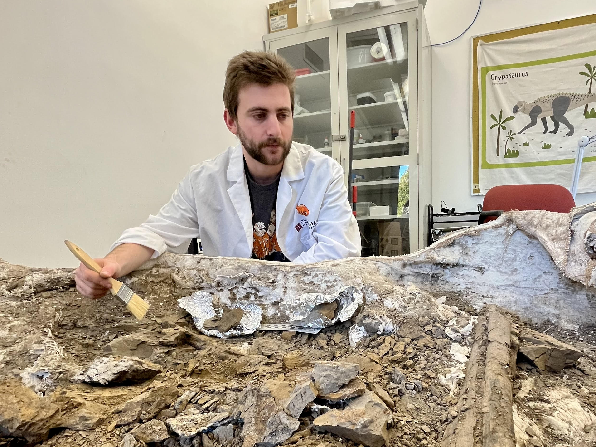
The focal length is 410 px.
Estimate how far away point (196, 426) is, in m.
0.669
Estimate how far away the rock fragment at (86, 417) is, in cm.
67.1
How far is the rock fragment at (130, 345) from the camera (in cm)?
93.6
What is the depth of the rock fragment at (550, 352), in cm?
86.7
